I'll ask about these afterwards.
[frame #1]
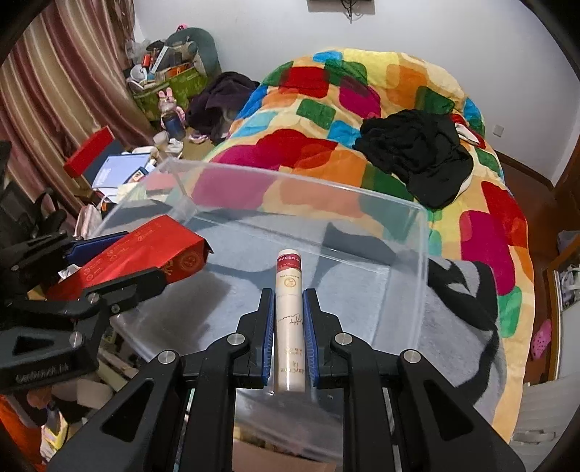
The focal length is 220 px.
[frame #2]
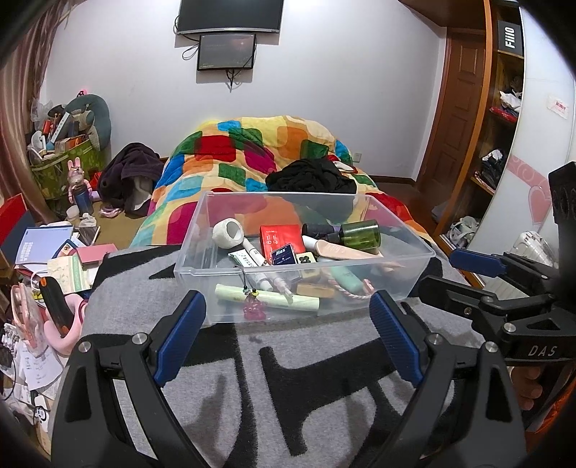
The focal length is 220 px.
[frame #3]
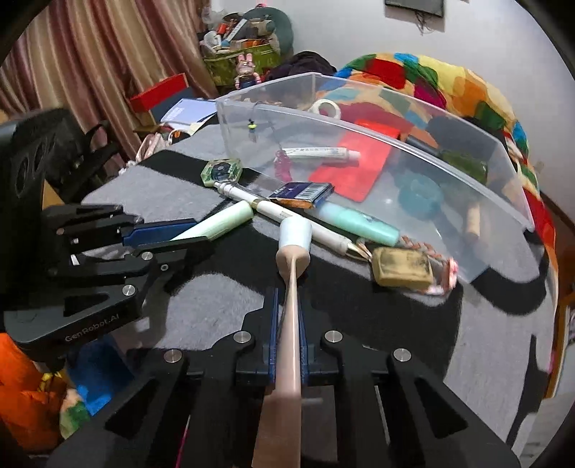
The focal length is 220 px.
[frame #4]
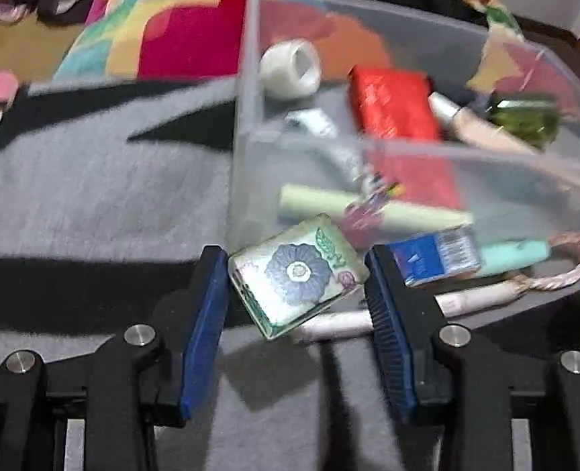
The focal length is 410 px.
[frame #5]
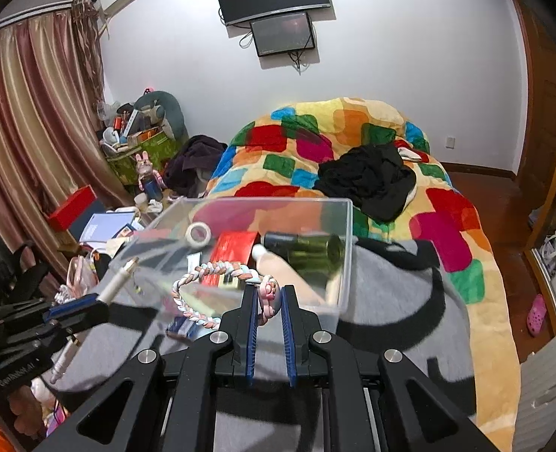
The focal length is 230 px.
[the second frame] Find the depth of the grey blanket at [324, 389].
~14.6 cm
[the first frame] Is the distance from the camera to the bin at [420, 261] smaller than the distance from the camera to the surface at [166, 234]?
yep
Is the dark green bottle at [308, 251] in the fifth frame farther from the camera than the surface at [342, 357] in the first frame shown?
yep
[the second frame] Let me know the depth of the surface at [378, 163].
~212.7 cm
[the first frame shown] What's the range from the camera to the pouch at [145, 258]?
~12.2 cm
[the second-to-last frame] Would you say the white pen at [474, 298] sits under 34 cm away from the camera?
yep
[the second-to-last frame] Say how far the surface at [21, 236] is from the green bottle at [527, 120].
~33.5 cm
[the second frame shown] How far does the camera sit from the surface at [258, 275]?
~16.4 cm
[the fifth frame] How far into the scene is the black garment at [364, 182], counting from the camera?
~61.7 cm
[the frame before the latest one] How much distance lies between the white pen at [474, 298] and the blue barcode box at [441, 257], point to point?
~2.7 cm
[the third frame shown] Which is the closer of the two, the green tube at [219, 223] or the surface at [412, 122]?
the green tube at [219, 223]
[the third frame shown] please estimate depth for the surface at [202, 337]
~11.3 cm
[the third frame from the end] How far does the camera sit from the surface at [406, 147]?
~10.0 cm
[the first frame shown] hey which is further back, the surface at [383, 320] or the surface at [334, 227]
the surface at [334, 227]
